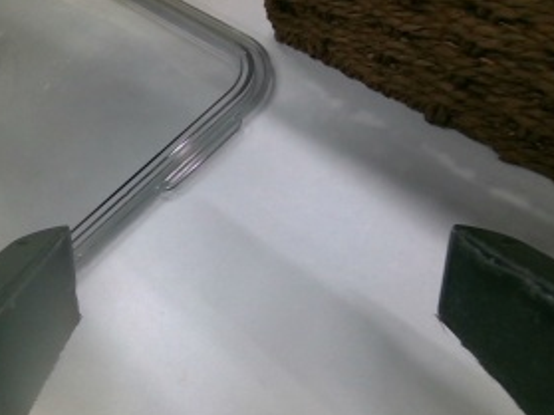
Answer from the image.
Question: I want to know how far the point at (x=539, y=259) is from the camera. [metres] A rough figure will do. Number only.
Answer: 0.08

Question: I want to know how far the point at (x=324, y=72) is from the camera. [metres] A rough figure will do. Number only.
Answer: 0.18

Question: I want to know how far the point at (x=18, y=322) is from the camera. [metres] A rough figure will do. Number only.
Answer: 0.06

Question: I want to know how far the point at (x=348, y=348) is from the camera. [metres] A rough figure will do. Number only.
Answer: 0.13

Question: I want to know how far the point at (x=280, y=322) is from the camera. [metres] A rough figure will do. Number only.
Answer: 0.13

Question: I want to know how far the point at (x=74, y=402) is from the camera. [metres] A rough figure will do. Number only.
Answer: 0.13

